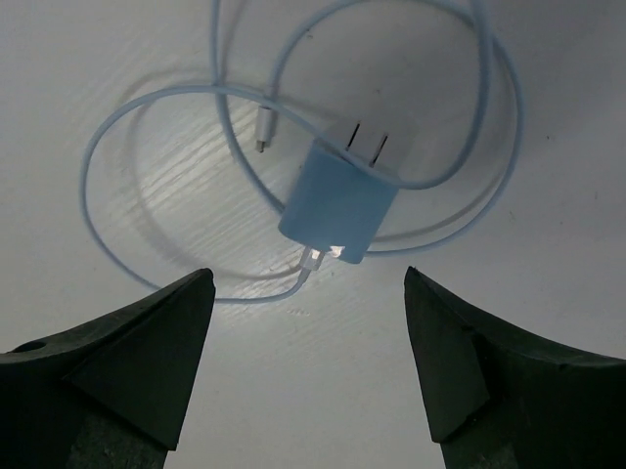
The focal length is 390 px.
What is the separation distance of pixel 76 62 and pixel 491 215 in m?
0.206

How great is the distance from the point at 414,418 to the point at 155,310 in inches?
7.98

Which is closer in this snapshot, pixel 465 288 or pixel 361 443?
pixel 465 288

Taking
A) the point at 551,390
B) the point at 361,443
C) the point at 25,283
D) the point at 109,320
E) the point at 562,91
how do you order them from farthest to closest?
1. the point at 361,443
2. the point at 25,283
3. the point at 562,91
4. the point at 109,320
5. the point at 551,390

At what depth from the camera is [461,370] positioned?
0.294ft

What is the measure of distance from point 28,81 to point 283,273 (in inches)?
5.97

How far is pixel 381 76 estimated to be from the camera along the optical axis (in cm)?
16.5

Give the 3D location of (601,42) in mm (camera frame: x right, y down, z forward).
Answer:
(113, -77, 153)

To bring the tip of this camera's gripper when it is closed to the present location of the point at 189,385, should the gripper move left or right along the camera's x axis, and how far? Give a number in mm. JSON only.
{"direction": "left", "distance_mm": 38}

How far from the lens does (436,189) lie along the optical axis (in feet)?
0.600

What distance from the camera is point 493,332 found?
0.284ft

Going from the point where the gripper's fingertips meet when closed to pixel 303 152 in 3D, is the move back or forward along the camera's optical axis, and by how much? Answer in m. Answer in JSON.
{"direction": "forward", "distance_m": 0.032}

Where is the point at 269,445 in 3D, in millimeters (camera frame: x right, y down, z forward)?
(-36, 149, 267)

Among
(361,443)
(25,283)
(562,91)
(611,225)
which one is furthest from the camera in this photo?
(361,443)

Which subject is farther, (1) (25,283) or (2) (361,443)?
(2) (361,443)

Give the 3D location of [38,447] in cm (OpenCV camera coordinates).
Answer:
(-4.7, 3.5, 6.3)

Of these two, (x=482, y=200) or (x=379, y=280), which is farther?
(x=379, y=280)

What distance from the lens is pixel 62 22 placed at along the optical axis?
0.166 metres

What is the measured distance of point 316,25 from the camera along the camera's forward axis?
0.159 m

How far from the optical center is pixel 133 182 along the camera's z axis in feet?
0.636

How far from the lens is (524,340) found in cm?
8.2

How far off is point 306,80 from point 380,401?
0.193 meters

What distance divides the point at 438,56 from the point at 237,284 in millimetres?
151

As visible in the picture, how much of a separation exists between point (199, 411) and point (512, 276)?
0.709ft

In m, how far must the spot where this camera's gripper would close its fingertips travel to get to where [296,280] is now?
0.062

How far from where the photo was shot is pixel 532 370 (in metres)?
0.060

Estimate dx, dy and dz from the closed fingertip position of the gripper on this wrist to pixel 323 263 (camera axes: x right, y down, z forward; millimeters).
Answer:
(7, -2, 55)
